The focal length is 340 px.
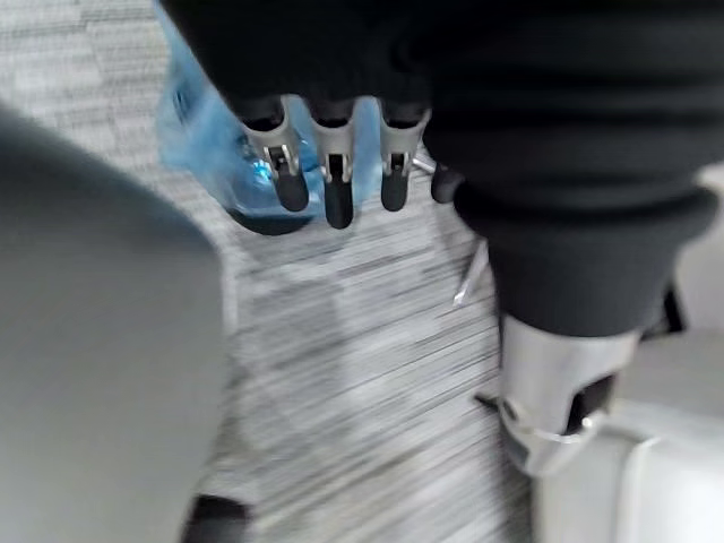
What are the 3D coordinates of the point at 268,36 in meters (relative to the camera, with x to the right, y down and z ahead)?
(-0.020, -0.047, 0.065)

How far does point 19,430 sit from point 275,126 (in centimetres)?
12.0

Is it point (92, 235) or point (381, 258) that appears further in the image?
point (381, 258)

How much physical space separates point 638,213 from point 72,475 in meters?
0.157

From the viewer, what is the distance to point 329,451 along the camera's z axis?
0.588 meters

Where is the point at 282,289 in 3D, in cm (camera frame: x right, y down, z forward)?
(-15.3, 1.2, 58.2)

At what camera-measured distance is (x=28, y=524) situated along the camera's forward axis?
0.094m

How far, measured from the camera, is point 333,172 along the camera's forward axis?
144mm

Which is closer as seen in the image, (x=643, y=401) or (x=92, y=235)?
(x=92, y=235)

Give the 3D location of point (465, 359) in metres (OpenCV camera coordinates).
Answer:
(0.199, 0.163, 0.720)

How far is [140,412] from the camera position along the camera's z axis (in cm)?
12.0

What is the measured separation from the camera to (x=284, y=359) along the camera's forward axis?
572 millimetres

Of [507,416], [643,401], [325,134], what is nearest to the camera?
[507,416]

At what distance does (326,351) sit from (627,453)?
444 millimetres

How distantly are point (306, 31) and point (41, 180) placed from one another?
0.097 meters

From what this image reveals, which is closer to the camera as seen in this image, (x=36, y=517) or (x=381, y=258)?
(x=36, y=517)

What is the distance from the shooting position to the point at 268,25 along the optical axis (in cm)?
6.3

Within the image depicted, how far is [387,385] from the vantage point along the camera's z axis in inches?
25.42

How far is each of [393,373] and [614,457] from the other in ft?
1.150

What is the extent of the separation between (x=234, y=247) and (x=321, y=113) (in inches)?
19.69

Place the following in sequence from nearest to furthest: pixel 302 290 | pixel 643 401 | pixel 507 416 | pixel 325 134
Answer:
pixel 507 416, pixel 325 134, pixel 643 401, pixel 302 290

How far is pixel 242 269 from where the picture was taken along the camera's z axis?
1.842ft

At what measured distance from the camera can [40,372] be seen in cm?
9.7
